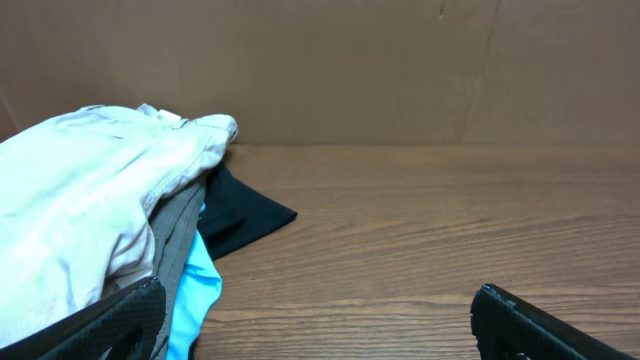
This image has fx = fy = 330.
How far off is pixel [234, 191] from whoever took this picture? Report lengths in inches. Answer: 17.6 inches
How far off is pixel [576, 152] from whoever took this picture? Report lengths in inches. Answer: 25.5 inches
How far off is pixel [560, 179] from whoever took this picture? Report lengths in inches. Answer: 21.4 inches
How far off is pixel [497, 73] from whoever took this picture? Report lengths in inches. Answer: 23.3 inches
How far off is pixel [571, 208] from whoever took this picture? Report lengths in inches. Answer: 18.4 inches
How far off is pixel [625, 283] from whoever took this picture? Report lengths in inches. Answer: 13.4 inches
